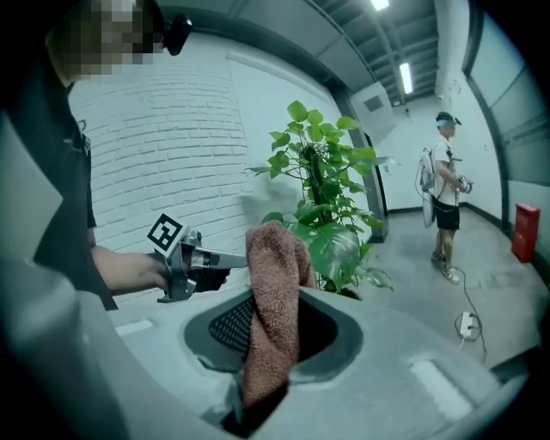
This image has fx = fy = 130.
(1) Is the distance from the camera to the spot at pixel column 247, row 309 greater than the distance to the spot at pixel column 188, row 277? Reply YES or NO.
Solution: NO
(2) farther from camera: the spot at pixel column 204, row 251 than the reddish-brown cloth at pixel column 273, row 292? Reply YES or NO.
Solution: YES
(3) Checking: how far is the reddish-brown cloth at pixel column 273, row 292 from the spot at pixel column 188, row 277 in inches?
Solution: approx. 8.0 inches
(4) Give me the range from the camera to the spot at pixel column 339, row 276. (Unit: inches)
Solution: approx. 10.0 inches
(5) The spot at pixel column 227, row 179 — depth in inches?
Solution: approx. 28.5 inches
